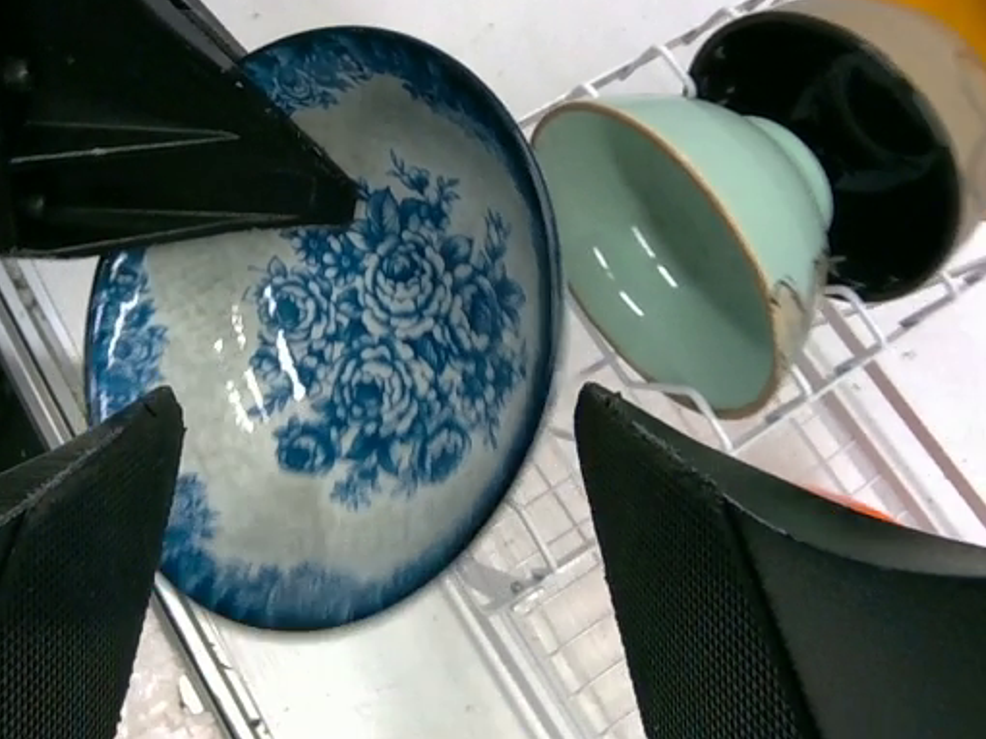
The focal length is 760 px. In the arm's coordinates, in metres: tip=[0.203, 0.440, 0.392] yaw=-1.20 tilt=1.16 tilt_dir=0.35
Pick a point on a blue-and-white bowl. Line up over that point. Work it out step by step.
Blue-and-white bowl: at (356, 370)
Going straight down, the gripper lands at: (374, 404)
Error right in the image: about -0.004 m
Error up in the image: about 0.008 m
Image right, in the arm's axes = (cos(yaw), sin(yaw)) = (cos(-1.20), sin(-1.20)) = (0.362, -0.932)
Image up, in the arm's axes = (-sin(yaw), cos(yaw)) = (0.932, 0.362)
Move = error right * image right + error up * image up = -0.004 * (0.362, -0.932) + 0.008 * (0.932, 0.362) = (0.006, 0.007) m
Target = tip + move = (0.203, 0.440) + (0.006, 0.007) = (0.209, 0.447) m
Distance to move = sqrt(0.006^2 + 0.007^2) = 0.009 m
Lined up before moving (within 0.02 m)? 0.009 < 0.02, so yes
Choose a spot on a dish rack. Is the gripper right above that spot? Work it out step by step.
Dish rack: at (550, 666)
Going straight down, the gripper lands at: (374, 404)
Error right in the image: about 0.124 m
Error up in the image: about -0.122 m
Image right, in the arm's axes = (cos(yaw), sin(yaw)) = (cos(-1.20), sin(-1.20)) = (0.362, -0.932)
Image up, in the arm's axes = (-sin(yaw), cos(yaw)) = (0.932, 0.362)
Move = error right * image right + error up * image up = 0.124 * (0.362, -0.932) + (-0.122) * (0.932, 0.362) = (-0.069, -0.160) m
Target = tip + move = (0.203, 0.440) + (-0.069, -0.160) = (0.134, 0.280) m
Distance to move = sqrt((-0.069)^2 + (-0.160)^2) = 0.174 m
Lined up (within 0.02 m)? 0.174 >= 0.02, so no
